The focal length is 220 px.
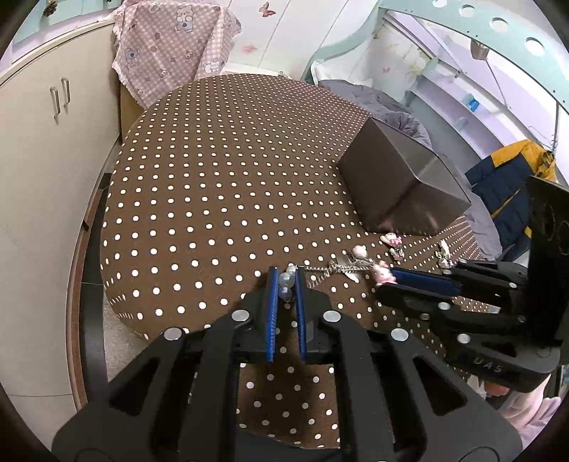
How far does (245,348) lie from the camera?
0.067m

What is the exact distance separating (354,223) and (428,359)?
0.143 m

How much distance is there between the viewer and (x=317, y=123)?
0.284 meters

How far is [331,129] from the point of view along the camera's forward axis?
0.949ft

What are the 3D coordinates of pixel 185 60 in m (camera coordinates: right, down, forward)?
(-0.433, -0.682, 0.684)

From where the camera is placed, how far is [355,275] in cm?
15.1

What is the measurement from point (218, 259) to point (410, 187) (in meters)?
0.142

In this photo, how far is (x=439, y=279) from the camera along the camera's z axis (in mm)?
124

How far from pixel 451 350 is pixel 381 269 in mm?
84

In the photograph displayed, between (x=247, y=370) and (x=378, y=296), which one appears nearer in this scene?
(x=247, y=370)

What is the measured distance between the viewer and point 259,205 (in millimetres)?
155

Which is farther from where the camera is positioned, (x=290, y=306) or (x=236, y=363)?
(x=290, y=306)

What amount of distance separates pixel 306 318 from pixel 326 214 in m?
0.110

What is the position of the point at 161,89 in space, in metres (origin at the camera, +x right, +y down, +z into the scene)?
(-0.566, -0.593, 0.755)

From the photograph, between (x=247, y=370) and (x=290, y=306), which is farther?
(x=290, y=306)

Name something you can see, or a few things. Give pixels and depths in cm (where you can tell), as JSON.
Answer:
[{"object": "white cabinet", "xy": [46, 149]}, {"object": "silver chain bracelet", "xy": [341, 267]}, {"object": "brown dotted tablecloth", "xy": [221, 192], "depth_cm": 14.9}, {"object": "pink checked cloth", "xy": [170, 46]}, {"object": "blue-yellow jacket", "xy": [508, 185]}]

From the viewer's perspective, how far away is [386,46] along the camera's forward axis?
133.5cm

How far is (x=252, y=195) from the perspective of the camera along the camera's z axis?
0.160 metres
